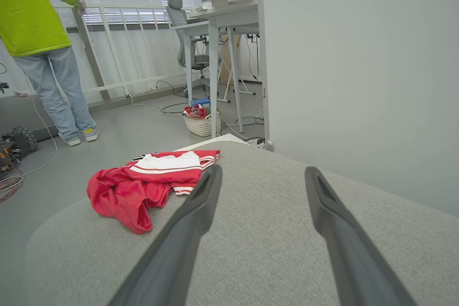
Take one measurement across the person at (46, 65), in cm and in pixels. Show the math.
Real size: about 32.2 cm
Endpoints: (26, 76), (74, 52)
Apparent size = sqrt((74 - 26)^2 + (76 - 52)^2) = 54 px
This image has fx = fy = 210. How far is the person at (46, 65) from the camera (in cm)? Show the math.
Distance from the camera = focal length * real size / apparent size = 210 * 32.2 / 54 = 125.2 cm
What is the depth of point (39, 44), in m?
1.184
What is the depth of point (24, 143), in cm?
148.4
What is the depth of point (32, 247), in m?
0.344
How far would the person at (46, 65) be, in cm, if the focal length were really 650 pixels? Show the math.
Distance from the camera = focal length * real size / apparent size = 650 * 32.2 / 54 = 387.6 cm
